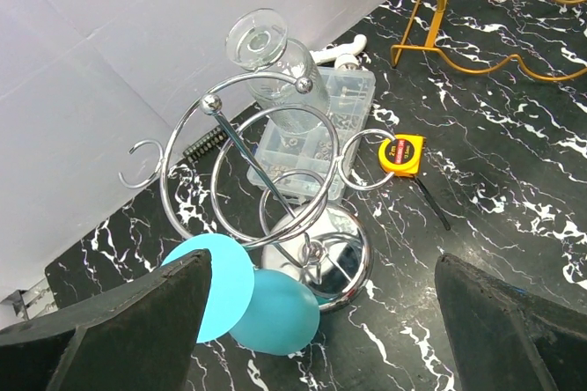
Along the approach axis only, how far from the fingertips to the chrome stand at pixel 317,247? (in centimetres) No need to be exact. 20
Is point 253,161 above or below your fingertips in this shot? above
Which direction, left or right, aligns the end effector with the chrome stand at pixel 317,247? left
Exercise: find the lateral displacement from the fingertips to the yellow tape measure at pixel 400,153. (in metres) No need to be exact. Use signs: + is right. 0.10
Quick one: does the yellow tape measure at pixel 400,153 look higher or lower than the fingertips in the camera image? higher
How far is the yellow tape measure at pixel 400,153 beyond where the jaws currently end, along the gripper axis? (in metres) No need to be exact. 0.31
